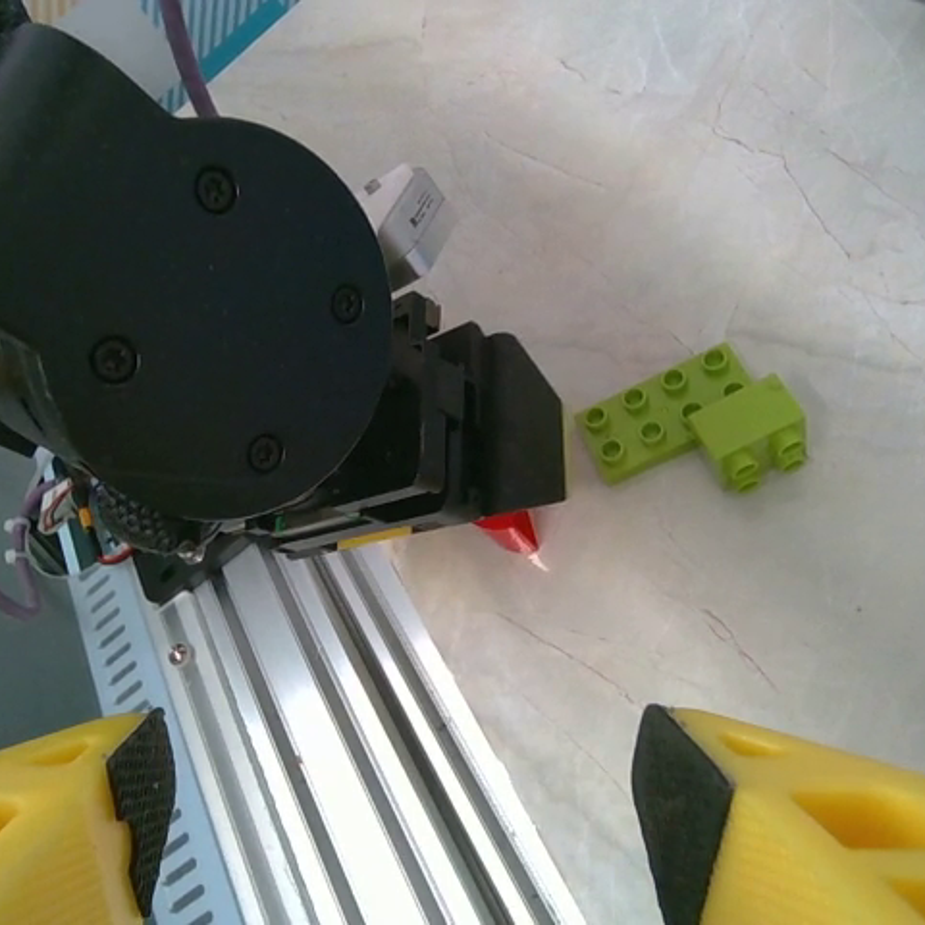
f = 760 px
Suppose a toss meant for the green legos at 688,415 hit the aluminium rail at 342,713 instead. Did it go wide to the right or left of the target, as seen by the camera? left
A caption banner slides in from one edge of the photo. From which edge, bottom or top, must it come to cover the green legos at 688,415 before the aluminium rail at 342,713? top
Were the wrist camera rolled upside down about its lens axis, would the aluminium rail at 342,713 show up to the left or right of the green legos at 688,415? right
